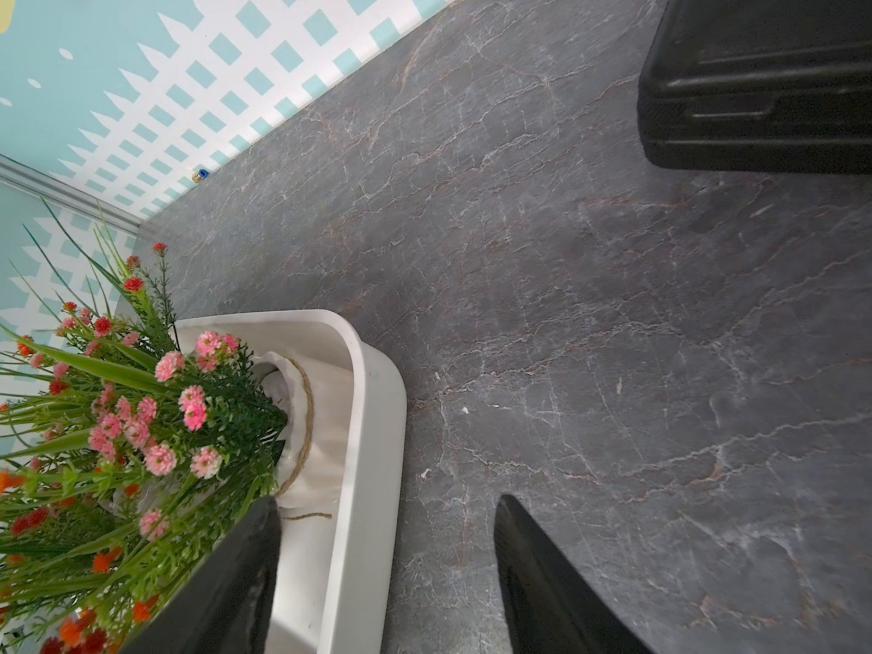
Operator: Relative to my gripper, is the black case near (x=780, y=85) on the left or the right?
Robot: Should be right.
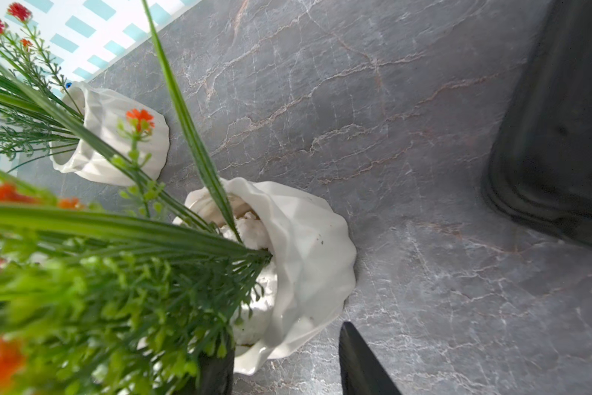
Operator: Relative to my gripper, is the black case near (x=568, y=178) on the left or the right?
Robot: Should be right.
